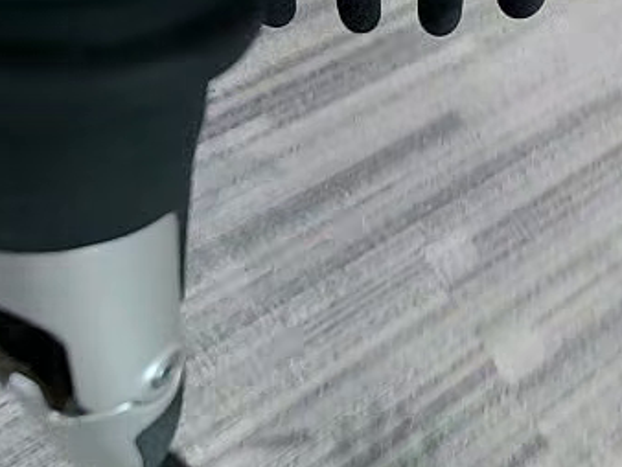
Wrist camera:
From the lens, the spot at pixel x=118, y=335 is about 8 cm away.
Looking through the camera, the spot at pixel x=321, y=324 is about 49 cm away.
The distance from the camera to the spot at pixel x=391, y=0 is 62 cm.
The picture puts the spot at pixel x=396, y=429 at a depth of 46 cm.
